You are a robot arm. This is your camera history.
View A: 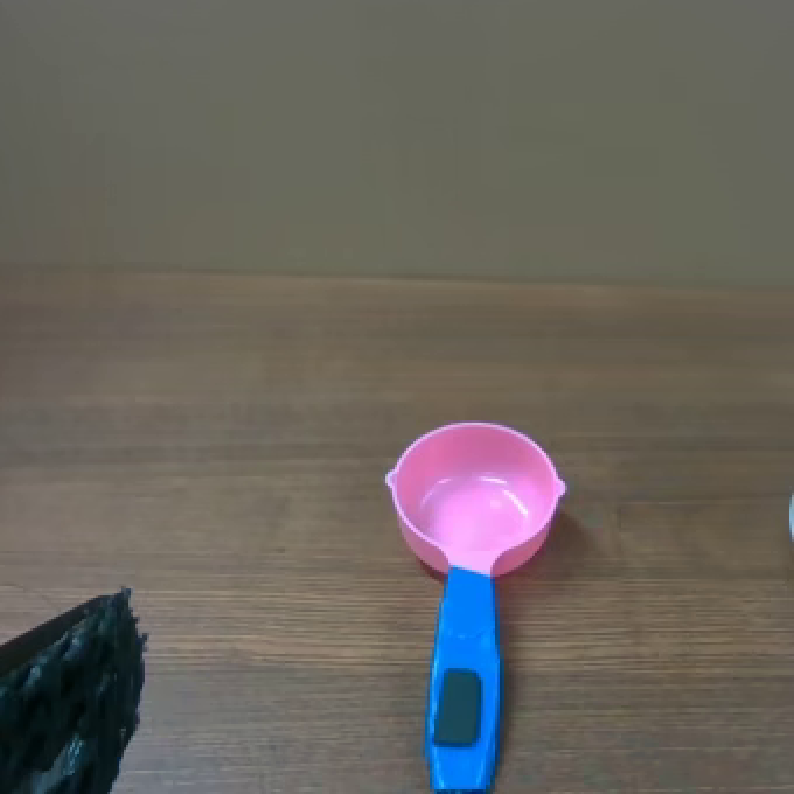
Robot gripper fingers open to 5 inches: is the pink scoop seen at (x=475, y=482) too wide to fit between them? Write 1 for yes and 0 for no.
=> 0
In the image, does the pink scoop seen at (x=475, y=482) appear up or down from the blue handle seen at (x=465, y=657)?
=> Up
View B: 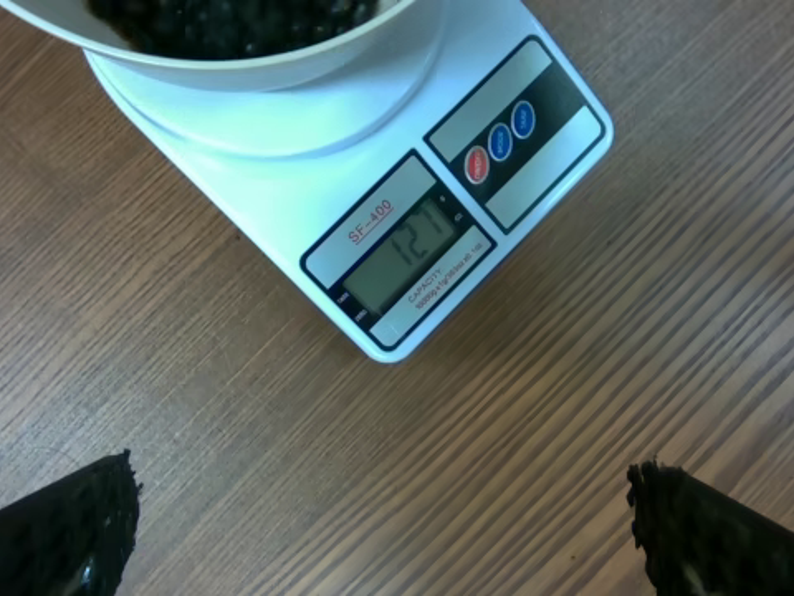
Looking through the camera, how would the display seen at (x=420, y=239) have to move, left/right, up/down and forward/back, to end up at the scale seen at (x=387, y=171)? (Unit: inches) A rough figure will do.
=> Left: 1 inch, up: 1 inch and back: 0 inches
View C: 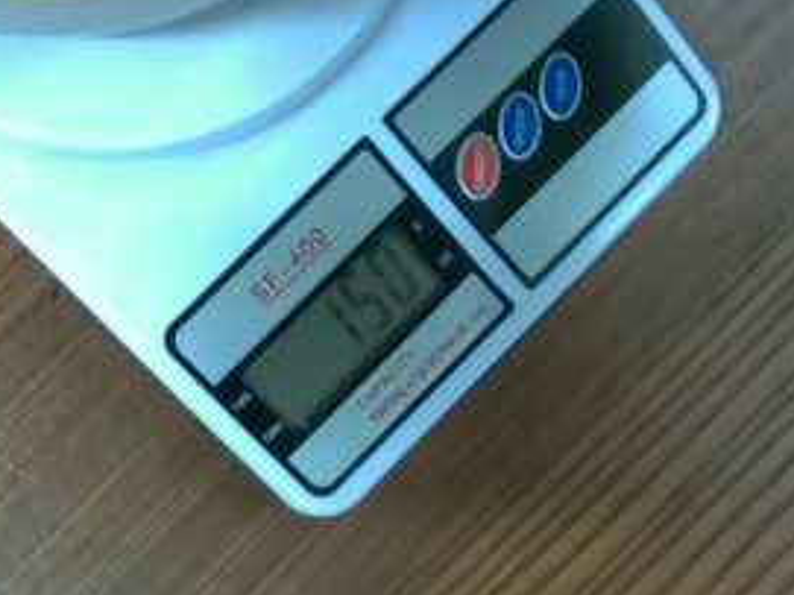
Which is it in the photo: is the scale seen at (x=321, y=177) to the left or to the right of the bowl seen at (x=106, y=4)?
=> Right
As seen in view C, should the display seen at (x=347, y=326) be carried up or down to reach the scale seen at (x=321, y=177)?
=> Up
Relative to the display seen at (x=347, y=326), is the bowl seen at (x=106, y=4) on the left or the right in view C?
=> Left
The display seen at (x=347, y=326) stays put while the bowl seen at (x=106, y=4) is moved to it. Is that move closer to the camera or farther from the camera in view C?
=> Farther
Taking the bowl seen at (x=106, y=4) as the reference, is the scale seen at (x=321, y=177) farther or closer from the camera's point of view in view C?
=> Farther
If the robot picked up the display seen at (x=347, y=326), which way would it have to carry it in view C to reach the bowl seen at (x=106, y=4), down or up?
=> Up
